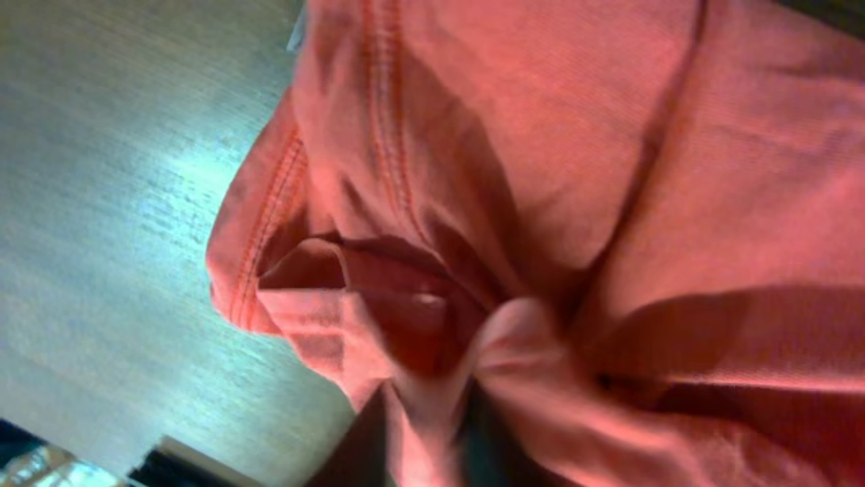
Input: how far forward along the gripper's axis is the fabric located at 542,214 relative to the finger tips
Output: Roughly 2.2in ahead of the tips.
Input: What planar nudge makes the fingers point straight at the fabric located at 542,214?
Output: 1.3in right and 0.8in up.
